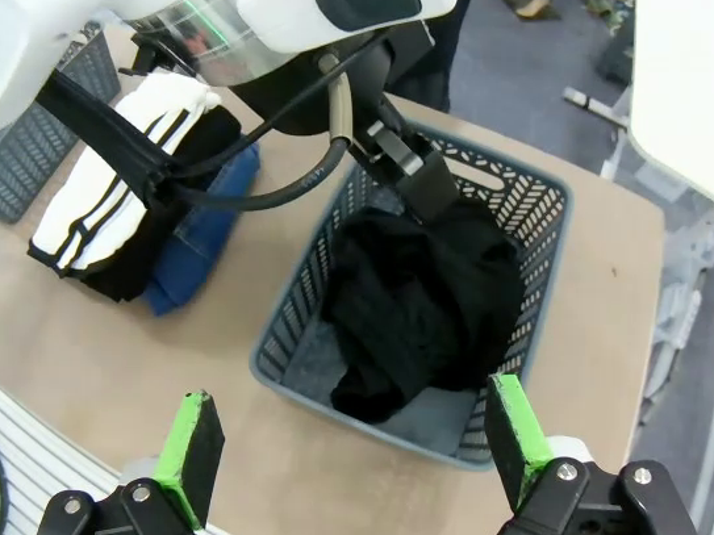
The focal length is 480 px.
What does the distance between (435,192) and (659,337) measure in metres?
1.52

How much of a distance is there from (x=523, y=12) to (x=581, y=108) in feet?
2.05

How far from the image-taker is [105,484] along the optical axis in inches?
21.68

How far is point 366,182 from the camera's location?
0.54 meters

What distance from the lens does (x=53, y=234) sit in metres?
0.46

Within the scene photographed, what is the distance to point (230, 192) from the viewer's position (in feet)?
1.70

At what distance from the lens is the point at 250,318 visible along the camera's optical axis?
20.48 inches

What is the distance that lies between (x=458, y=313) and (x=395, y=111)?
221mm

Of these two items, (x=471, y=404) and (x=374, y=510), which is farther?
(x=471, y=404)

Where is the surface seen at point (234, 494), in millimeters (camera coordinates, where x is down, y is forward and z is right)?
(234, 445, -128)

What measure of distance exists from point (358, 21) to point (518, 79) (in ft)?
6.60

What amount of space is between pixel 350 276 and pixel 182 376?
0.776 ft

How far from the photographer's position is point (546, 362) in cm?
51.2

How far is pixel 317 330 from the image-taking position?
51.4cm

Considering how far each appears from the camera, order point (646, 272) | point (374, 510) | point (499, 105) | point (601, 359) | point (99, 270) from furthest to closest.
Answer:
point (499, 105)
point (646, 272)
point (601, 359)
point (374, 510)
point (99, 270)

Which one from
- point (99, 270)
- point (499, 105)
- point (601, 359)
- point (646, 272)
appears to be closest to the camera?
point (99, 270)

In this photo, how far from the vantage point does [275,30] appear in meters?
0.15

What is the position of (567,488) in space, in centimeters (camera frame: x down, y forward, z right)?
(4.6, 8.6, 4.4)

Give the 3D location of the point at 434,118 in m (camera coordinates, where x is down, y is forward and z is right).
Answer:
(-0.209, 0.643, 0.108)

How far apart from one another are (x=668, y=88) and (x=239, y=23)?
0.91m

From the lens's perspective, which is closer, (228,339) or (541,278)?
(541,278)

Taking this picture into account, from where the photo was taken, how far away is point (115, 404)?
1.551 feet

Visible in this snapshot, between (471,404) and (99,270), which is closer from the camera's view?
(99,270)
